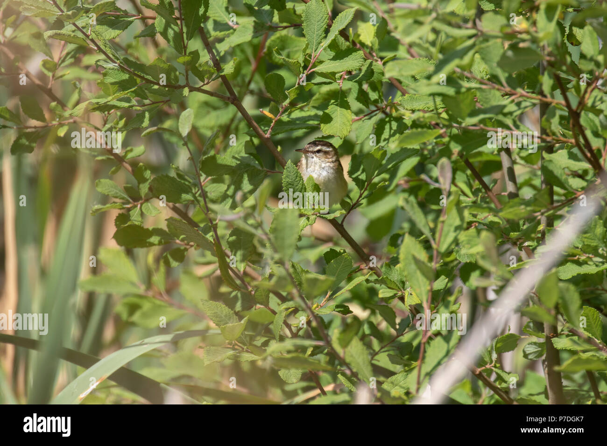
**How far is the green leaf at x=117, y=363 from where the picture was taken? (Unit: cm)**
62.6 centimetres

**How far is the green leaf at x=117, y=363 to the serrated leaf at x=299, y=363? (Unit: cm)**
18.3 centimetres

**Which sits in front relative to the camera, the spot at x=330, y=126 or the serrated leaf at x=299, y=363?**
the serrated leaf at x=299, y=363

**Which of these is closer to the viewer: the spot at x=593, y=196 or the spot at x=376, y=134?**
the spot at x=593, y=196

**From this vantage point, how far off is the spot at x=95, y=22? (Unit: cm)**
61.3 centimetres

